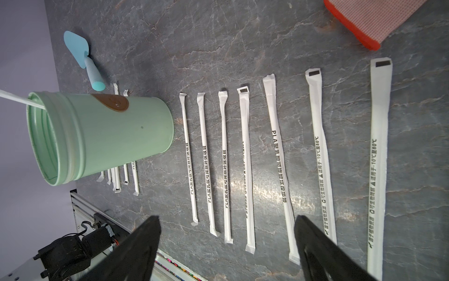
the mint-green cup at <86, 138> vertical alignment error from the tool axis, hand camera (millimetres) = up 5
left or right from the jaws to the mint-green cup at <86, 138> = left
remaining end effector advance to the mint-green cup at <86, 138> (millimetres) = 99
